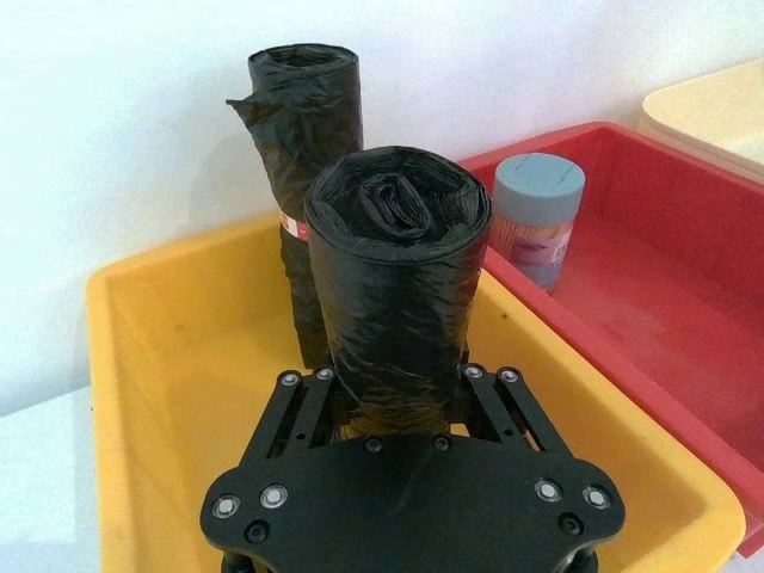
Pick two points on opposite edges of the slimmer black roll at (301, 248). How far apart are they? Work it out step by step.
Physical size ≈ 16.7 cm
Endpoints: (291, 45), (308, 367)
Size in the image = √((308 − 291)² + (367 − 45)²) = 322 px
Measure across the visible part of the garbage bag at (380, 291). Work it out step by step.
Physical size ≈ 4.2 cm
Endpoints: (318, 297), (478, 282)
Size in the image = √((478 − 318)² + (297 − 282)²) = 161 px
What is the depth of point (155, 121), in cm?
22.5
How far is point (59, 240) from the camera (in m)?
0.24
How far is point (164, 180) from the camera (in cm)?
24.5
